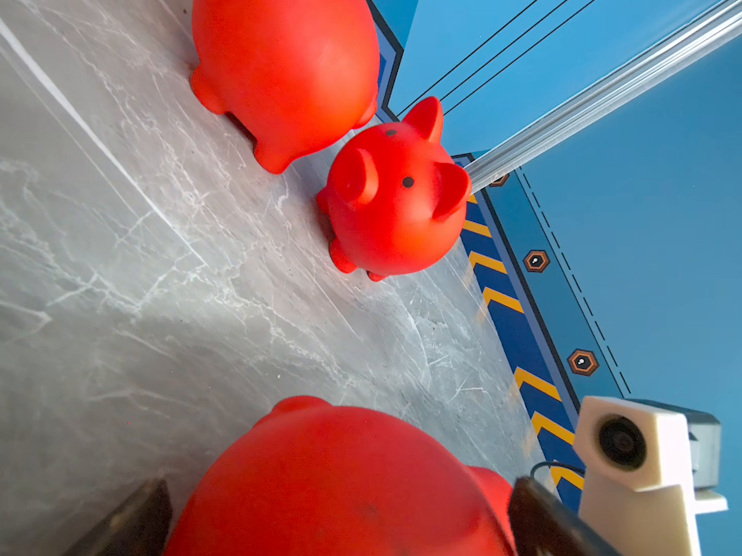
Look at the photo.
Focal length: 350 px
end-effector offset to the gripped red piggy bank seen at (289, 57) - Left by 0.028 metres, then up by 0.114 metres, then forward by 0.156 metres
